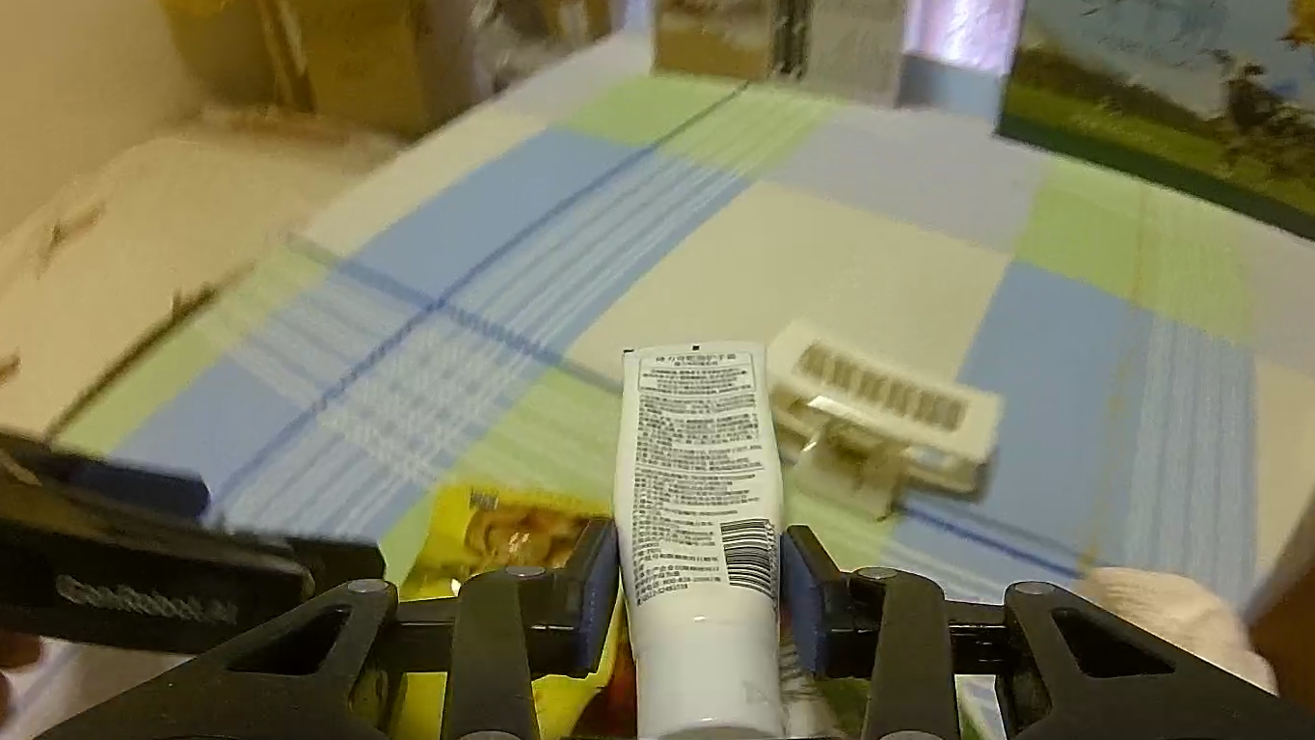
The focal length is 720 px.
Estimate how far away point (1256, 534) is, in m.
0.21
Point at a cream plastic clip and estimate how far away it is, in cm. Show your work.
Pixel: (864, 425)
Opposite edges: (841, 503), (895, 363)
Size in pixels = sqrt((895 - 841)**2 + (503 - 363)**2) = 150 px
Physical size ~ 5.0 cm
Distance from the camera = focal length * physical size / size in pixels = 720 * 5.0 / 150 = 24.0 cm
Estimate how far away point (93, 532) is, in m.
0.08
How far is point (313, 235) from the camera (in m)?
0.34
